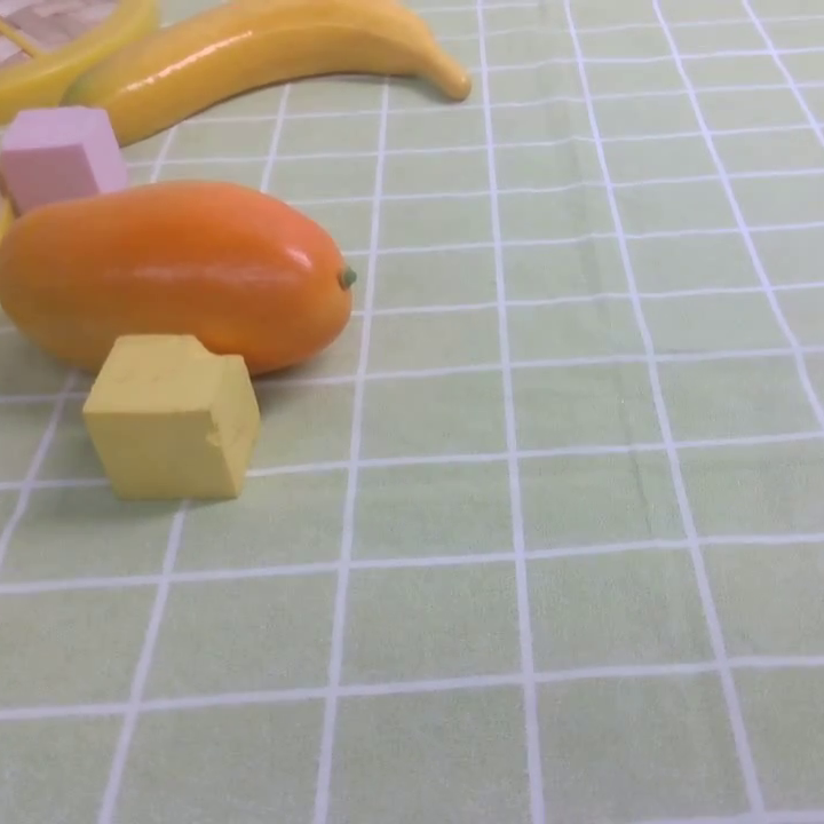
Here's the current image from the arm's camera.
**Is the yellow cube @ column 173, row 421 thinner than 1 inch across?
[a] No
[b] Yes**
[a] No

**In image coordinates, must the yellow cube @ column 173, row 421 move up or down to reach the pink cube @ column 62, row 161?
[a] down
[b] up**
[b] up

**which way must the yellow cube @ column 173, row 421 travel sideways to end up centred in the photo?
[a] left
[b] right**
[b] right

